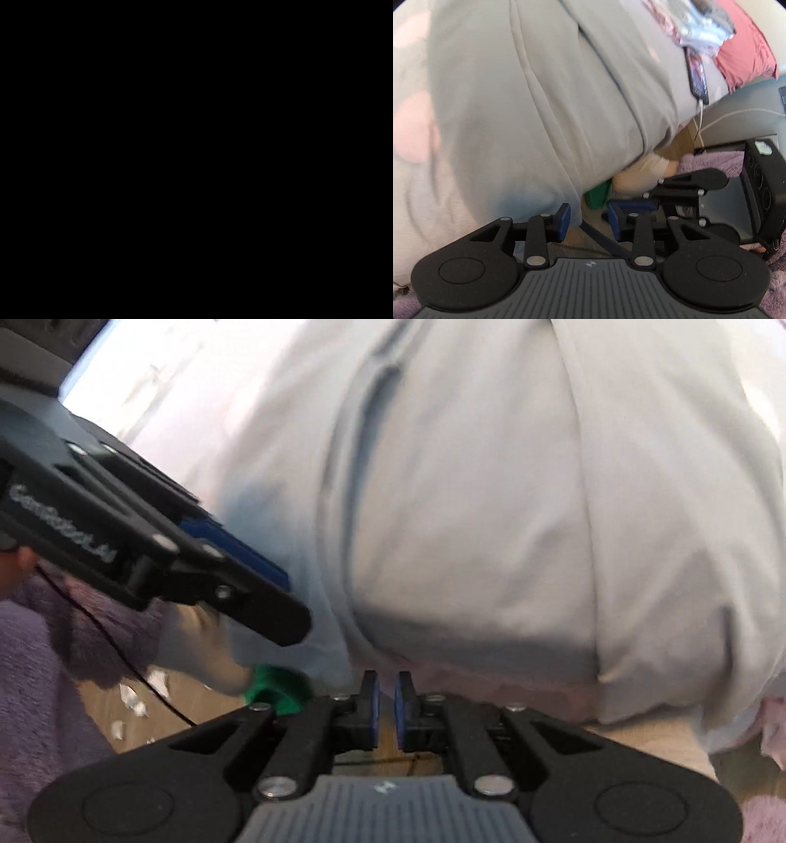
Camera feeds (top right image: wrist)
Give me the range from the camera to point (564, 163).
Point (564, 163) sits about 17.2 centimetres away.
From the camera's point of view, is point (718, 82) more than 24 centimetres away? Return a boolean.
true
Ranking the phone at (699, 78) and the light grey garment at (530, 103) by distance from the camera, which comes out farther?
My answer is the phone.
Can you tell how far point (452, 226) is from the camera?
It's about 12.3 centimetres away.
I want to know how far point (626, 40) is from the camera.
It's 24.1 centimetres away.
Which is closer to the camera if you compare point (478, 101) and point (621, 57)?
Point (478, 101) is closer to the camera.
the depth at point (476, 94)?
Close to 13.9 centimetres.
